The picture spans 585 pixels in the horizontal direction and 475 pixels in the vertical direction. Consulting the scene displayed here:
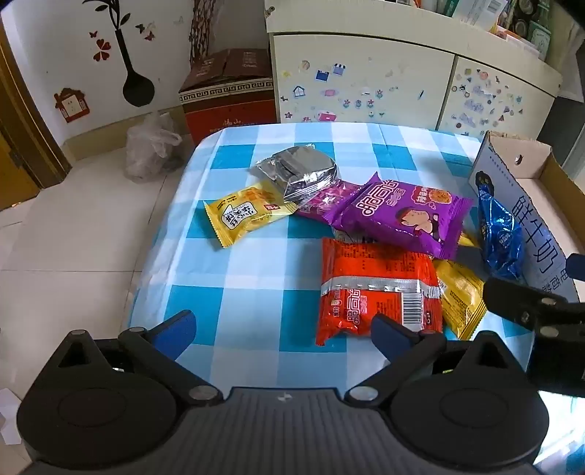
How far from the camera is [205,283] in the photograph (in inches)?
9.83

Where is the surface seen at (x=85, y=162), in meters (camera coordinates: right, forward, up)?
(-0.871, 0.909, 0.387)

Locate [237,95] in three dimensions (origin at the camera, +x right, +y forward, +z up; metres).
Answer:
(-0.102, 0.514, 0.336)

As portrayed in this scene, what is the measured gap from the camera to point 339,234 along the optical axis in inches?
9.99

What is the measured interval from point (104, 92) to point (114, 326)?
2.719ft

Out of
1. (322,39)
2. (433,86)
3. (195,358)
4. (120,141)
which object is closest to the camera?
(195,358)

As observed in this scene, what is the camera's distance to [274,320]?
0.226 metres

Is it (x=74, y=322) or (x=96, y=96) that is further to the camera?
(x=96, y=96)

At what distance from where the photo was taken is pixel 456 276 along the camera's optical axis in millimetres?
209

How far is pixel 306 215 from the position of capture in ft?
0.896

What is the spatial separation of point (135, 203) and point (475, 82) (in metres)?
0.877

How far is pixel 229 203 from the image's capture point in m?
0.286

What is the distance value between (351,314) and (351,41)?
0.337m

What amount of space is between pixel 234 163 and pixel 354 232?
20.0 cm

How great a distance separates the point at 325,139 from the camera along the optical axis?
0.362 metres

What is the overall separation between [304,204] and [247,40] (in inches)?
26.81

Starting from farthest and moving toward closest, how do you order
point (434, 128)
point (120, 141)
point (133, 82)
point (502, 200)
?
point (120, 141) > point (133, 82) > point (434, 128) > point (502, 200)

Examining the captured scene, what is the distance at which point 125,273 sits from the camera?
593mm

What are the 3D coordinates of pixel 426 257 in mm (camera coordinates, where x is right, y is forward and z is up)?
(126, 218, -5)

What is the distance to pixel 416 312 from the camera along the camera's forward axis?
18.5 cm

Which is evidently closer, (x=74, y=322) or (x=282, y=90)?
(x=282, y=90)

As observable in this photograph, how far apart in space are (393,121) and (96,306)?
0.749m

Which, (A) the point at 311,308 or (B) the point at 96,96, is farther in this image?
(B) the point at 96,96
